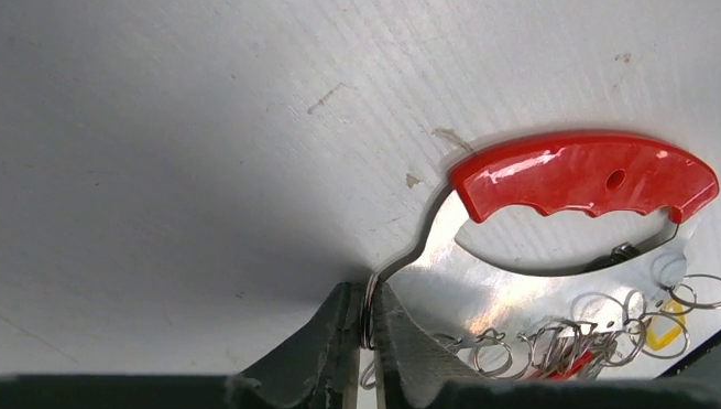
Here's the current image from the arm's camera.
The estimated depth of the spot at (567, 267) from the camera is 17.7 cm.
Measured point to point, the spot at (294, 235) and the spot at (6, 169) are 6.4 cm apart.
Taking the spot at (294, 235) as the reference, the spot at (709, 200) is farther away by 4.8 cm.
The actual distance between the spot at (487, 343) and the spot at (499, 109) is close to 9.8 cm.
The spot at (252, 325) and the spot at (487, 343) differ in depth, and the closer of them is the spot at (252, 325).
Seen from the camera, of the spot at (6, 169) and the spot at (499, 109) the further one is the spot at (499, 109).
